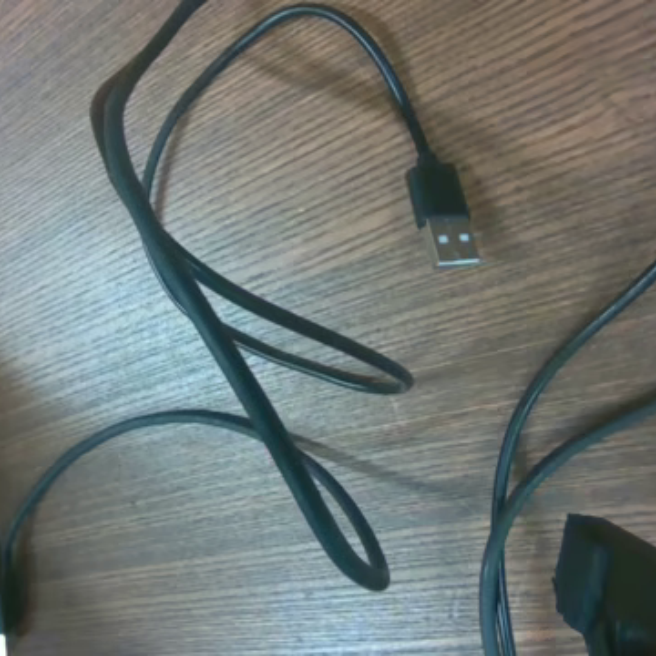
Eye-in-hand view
### What forward distance along the gripper's pointing direction separates the fingertips from the USB plug at pixel (432,179)? Measure in mm.
89 mm

### Check the wrist cam and decide if the hand goes up or down to aim at the USB plug at pixel (432,179).
Up

### Please say if the USB plug at pixel (432,179) is on the left or right of the tool.
Right

